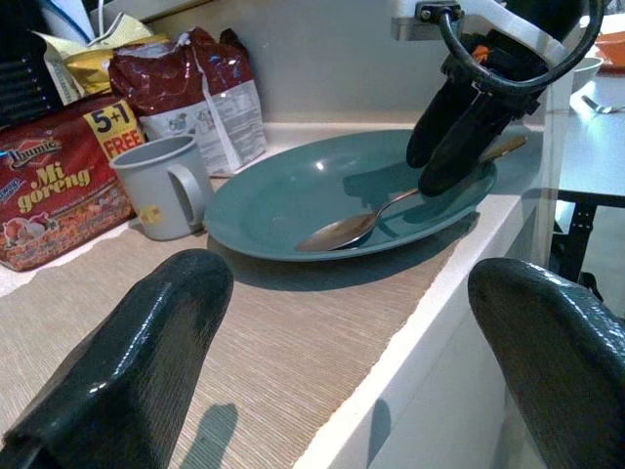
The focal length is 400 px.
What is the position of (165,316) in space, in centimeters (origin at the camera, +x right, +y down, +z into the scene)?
(-2.6, 1.4, 6.8)

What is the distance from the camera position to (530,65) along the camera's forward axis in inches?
8.81

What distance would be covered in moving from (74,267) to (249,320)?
8.43 inches

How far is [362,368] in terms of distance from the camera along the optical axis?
0.636 feet

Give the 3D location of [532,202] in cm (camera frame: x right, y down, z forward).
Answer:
(18.8, -2.9, 34.5)

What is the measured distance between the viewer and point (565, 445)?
0.224ft

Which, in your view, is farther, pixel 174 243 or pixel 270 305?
pixel 174 243

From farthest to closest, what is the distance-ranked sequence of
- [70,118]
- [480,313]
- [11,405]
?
[70,118] > [11,405] > [480,313]

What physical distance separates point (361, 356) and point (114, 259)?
0.849 feet

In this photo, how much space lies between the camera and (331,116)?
0.485m

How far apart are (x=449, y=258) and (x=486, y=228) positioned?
46 mm

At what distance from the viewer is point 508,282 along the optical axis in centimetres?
8.6

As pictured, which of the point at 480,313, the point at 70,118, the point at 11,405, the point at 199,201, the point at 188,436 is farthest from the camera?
the point at 70,118

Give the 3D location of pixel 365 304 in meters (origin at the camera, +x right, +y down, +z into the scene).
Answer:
(0.028, 0.041, 0.234)

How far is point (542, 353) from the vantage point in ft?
0.241

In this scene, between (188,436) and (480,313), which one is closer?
(480,313)

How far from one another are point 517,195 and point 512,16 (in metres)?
0.145

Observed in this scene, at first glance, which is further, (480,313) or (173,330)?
(480,313)

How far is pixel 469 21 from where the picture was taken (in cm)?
21.3

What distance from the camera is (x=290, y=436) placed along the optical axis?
170 millimetres

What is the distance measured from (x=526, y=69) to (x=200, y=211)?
0.258 metres

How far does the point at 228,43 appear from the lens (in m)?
0.502

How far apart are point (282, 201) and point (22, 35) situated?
0.428m
